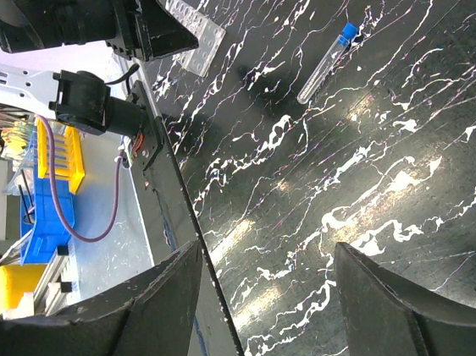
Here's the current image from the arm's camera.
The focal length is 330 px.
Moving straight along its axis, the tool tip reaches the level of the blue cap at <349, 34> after 25.2cm.
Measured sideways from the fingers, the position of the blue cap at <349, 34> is 7.9cm right.
